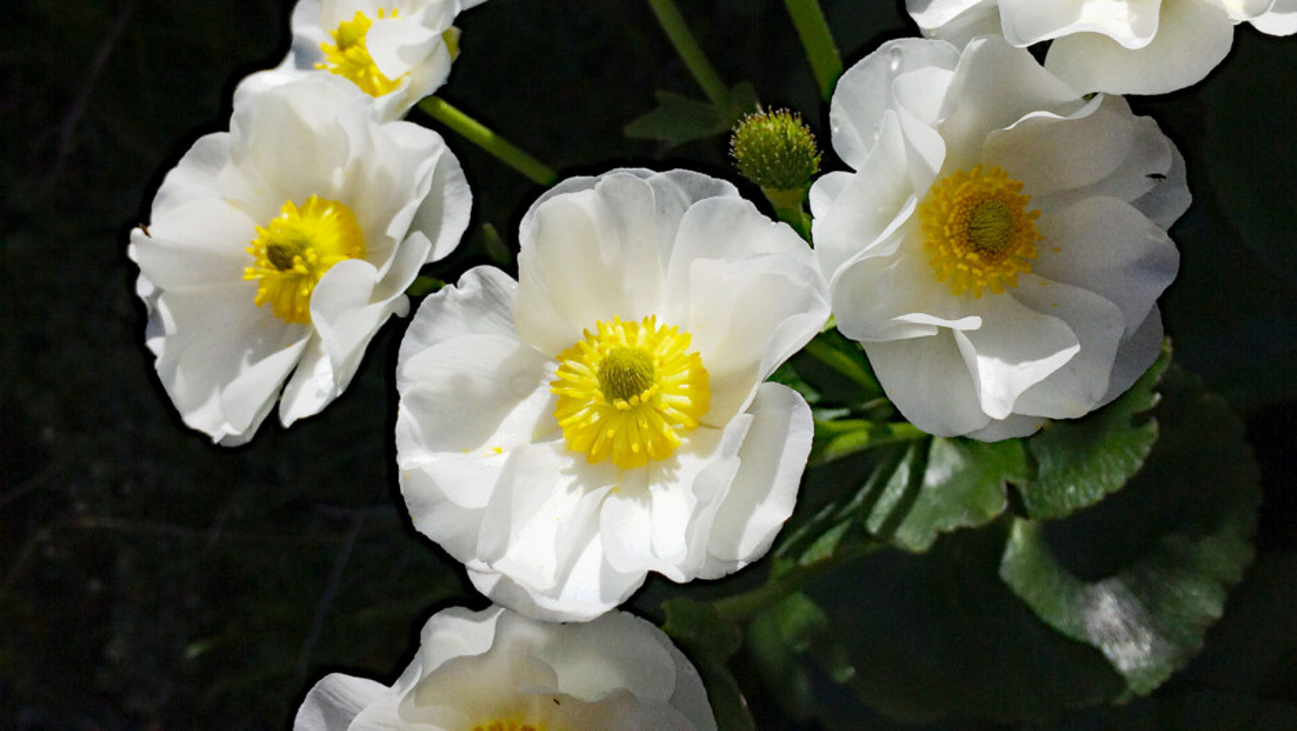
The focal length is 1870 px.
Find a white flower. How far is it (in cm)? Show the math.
Location: (611, 393)
Opposite edges: (471, 575), (756, 211)
Size in pixels = sqrt((756 - 471)**2 + (575 - 211)**2) = 462 px
Real size ~ 7.3 cm
Depth = focal length * real size / size in pixels = 1870 * 7.3 / 462 = 29.5 cm
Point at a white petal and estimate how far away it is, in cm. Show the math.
Location: (743, 295)
Opposite edges: (734, 199), (745, 403)
Size in pixels = sqrt((745 - 734)**2 + (403 - 199)**2) = 204 px
Real size ~ 3.2 cm
Depth = focal length * real size / size in pixels = 1870 * 3.2 / 204 = 29.3 cm
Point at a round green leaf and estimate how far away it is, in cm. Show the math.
Location: (1150, 546)
Opposite edges: (1081, 640), (1238, 422)
Size in pixels = sqrt((1238 - 1081)**2 + (640 - 422)**2) = 269 px
Real size ~ 5.3 cm
Depth = focal length * real size / size in pixels = 1870 * 5.3 / 269 = 36.8 cm
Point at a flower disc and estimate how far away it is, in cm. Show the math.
Location: (629, 392)
Opposite edges: (559, 425), (701, 359)
Size in pixels = sqrt((701 - 559)**2 + (425 - 359)**2) = 157 px
Real size ~ 2.5 cm
Depth = focal length * real size / size in pixels = 1870 * 2.5 / 157 = 29.8 cm
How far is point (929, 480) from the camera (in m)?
0.345
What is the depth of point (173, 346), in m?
0.328
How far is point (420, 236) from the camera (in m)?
0.309
